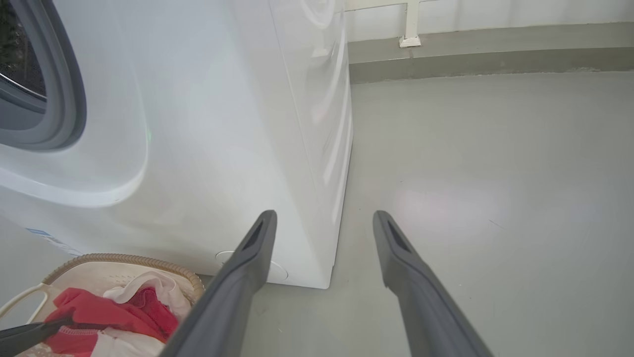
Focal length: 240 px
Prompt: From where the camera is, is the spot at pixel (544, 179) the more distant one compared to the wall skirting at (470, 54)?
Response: no

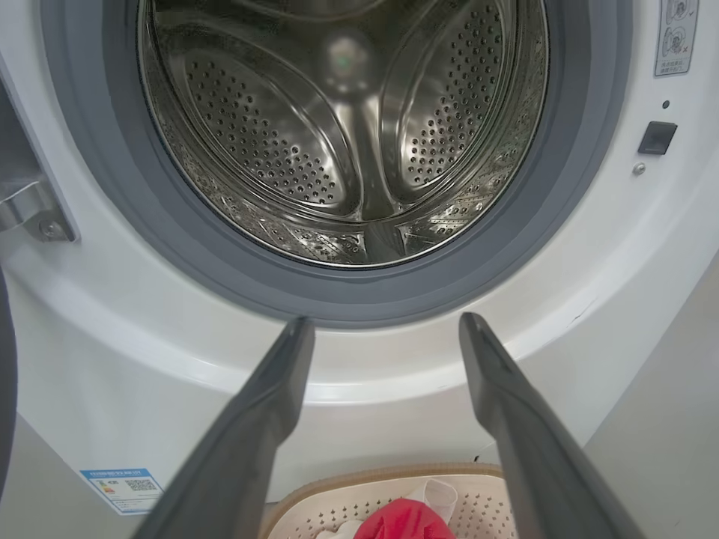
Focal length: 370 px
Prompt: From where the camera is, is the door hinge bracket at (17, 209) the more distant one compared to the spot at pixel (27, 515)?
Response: no

